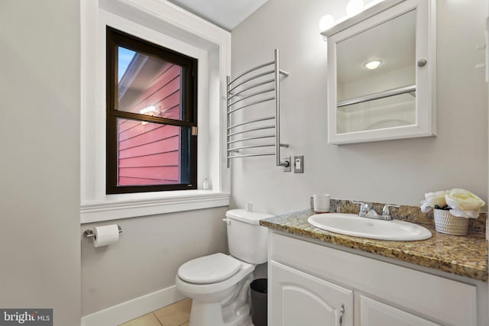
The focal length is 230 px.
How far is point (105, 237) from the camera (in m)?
1.45
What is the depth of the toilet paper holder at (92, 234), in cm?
145.2
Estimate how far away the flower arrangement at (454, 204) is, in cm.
85.8
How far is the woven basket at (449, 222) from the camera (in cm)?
89.6
